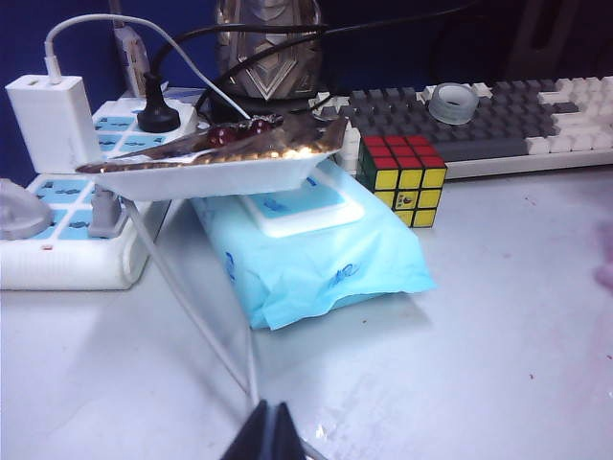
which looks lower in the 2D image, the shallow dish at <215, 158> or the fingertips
the fingertips
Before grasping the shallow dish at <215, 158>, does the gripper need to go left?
yes
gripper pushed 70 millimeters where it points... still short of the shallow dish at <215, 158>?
yes
